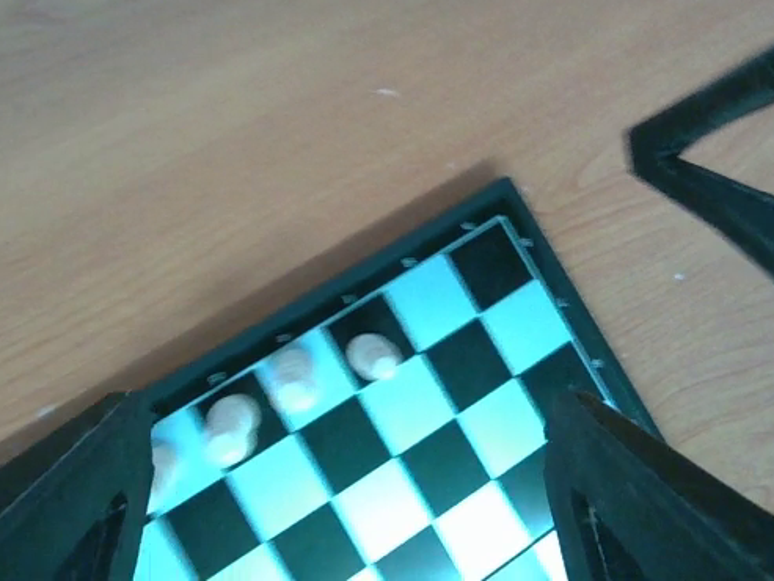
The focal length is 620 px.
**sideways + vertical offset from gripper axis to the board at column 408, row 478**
Right 2.5 cm and down 14.2 cm

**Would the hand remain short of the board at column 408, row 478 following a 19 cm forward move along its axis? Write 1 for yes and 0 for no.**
0

